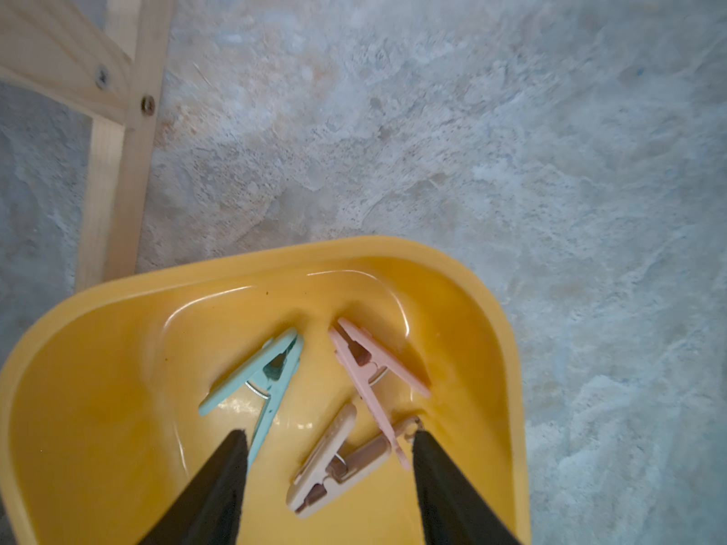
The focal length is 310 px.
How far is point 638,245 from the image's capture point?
0.192 m

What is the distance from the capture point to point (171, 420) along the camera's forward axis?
5.91 inches

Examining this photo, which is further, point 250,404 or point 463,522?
point 250,404

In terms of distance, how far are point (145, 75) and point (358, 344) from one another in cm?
14.9

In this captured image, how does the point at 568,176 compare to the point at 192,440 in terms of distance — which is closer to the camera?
the point at 192,440

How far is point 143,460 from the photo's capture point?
137 millimetres

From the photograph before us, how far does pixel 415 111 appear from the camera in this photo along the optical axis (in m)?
0.156

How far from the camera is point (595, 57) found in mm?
170

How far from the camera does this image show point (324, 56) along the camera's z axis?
144mm

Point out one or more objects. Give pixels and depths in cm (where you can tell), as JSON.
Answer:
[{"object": "green clothespin", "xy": [266, 377], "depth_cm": 14.4}, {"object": "yellow tray", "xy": [106, 306]}]

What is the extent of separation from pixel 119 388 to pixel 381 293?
0.420 ft

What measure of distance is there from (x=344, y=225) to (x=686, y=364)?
0.230 m

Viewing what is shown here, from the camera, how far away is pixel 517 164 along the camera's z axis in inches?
6.73

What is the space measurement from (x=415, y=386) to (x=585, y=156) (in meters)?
0.148

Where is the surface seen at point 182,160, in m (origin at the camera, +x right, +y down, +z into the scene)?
(-0.086, -0.050, 0.138)

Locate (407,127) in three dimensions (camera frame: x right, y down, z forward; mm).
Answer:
(21, -68, 156)

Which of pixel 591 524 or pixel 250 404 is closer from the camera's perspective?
pixel 250 404

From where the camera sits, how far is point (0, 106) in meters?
0.119
